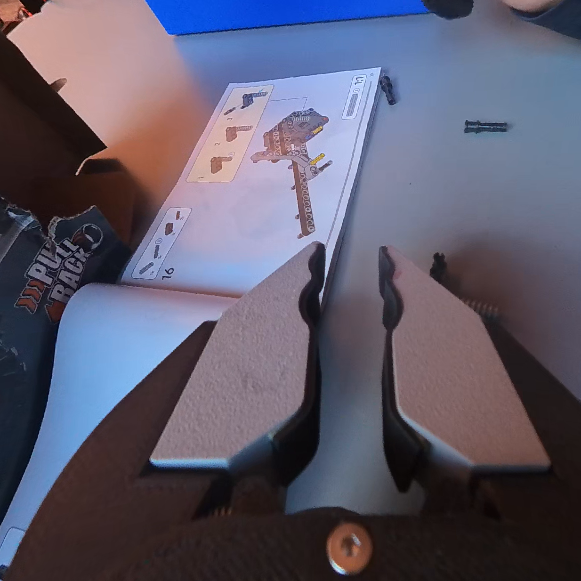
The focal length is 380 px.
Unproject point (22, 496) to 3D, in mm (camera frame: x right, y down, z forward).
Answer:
(-116, 93, 197)

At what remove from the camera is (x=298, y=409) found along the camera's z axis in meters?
0.073

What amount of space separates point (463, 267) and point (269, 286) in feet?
0.367

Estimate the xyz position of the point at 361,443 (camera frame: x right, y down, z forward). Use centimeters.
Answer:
(3.1, 6.3, 15.5)

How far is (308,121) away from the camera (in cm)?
26.4

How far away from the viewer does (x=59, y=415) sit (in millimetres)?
203

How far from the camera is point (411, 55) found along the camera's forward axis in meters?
0.265

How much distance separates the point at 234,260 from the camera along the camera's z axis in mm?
222

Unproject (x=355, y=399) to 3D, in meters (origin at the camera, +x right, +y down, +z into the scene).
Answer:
(0.031, 0.047, 0.164)

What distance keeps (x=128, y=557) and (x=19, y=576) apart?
14 mm

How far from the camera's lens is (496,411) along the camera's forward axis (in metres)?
0.067

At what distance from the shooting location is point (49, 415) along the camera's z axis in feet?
0.679

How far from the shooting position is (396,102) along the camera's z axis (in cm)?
24.7

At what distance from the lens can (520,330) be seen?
0.151 meters
